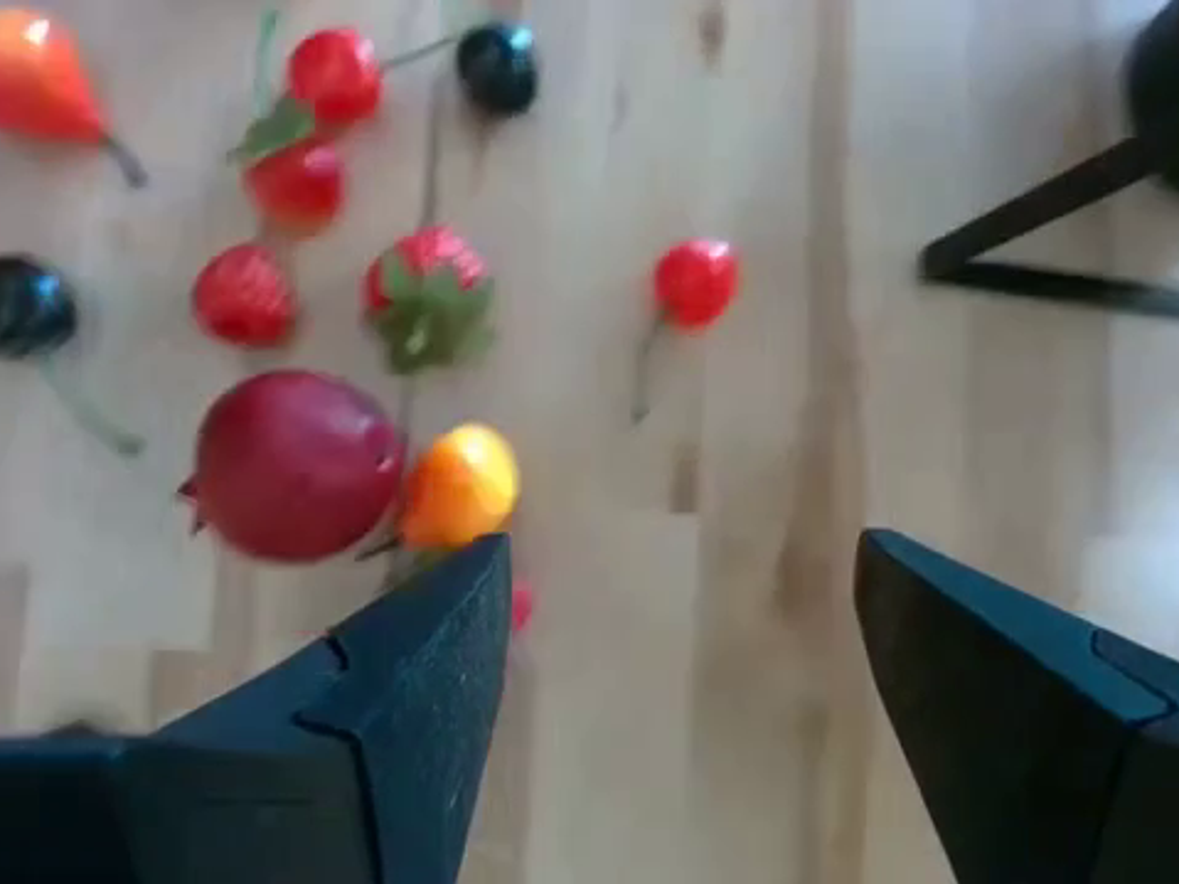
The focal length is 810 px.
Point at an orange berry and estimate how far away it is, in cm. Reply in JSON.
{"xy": [459, 481], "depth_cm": 19.9}
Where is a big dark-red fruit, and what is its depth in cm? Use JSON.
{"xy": [294, 461], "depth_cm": 18.0}
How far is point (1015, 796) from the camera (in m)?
0.072
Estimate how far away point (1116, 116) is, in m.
0.284
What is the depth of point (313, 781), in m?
0.053
